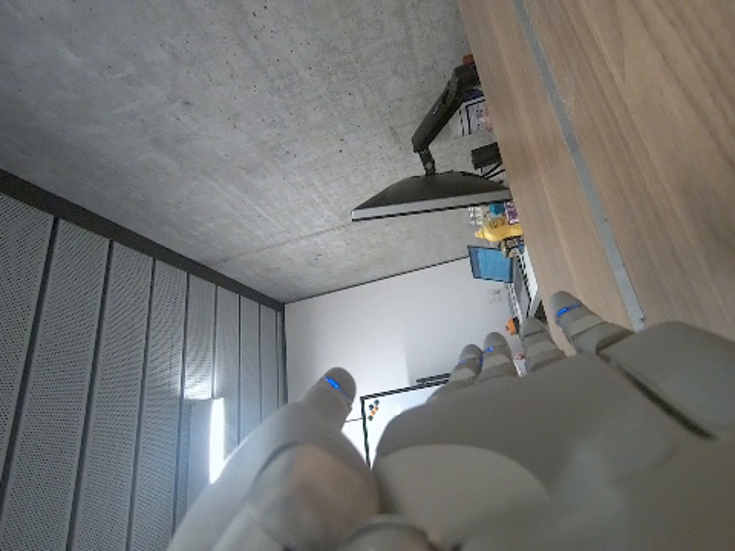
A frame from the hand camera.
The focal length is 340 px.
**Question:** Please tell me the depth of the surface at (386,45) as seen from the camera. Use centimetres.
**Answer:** It's about 101.1 centimetres away.

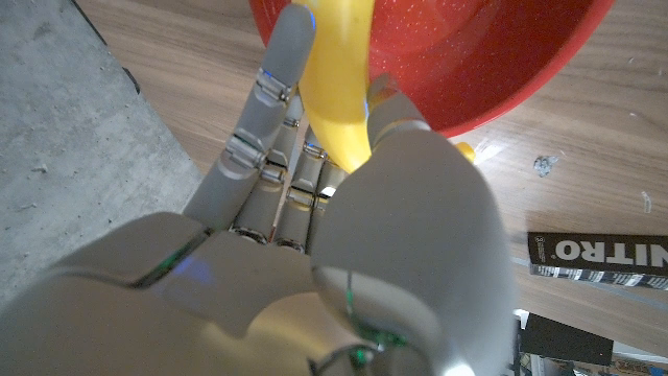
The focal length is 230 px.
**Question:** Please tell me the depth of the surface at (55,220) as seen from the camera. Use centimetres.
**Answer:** It's about 27.7 centimetres away.

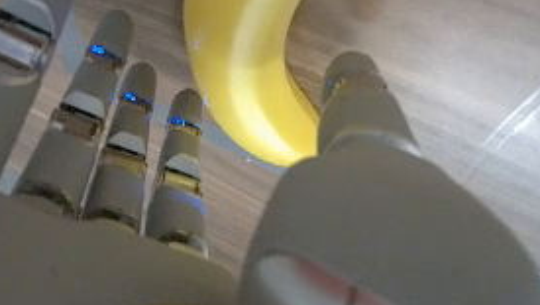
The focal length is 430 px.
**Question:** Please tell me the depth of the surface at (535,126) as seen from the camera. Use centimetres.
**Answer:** It's about 16.5 centimetres away.

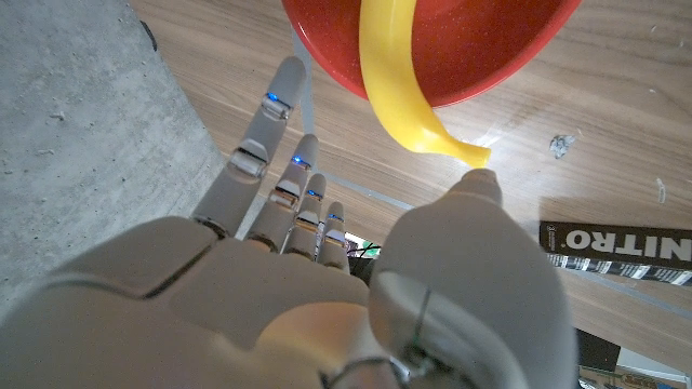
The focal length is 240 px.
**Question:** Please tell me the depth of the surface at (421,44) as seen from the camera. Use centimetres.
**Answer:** It's about 18.6 centimetres away.

